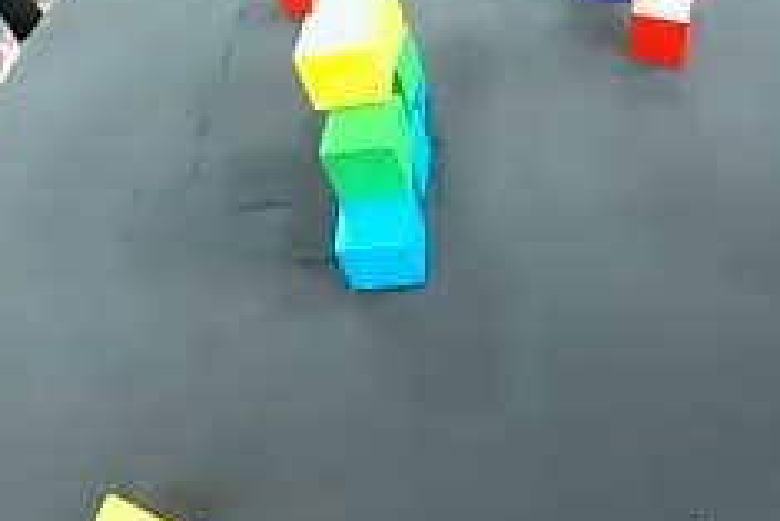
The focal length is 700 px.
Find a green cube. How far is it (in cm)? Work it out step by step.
Position in the image: (366, 147)
Opposite edges: (319, 152), (409, 144)
Size in pixels = sqrt((409 - 319)^2 + (152 - 144)^2) = 90 px
Physical size ≈ 3.4 cm
Depth = focal length * physical size / size in pixels = 700 * 3.4 / 90 = 26.4 cm
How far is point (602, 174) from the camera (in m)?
0.303
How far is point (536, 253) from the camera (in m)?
0.290
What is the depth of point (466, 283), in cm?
28.9
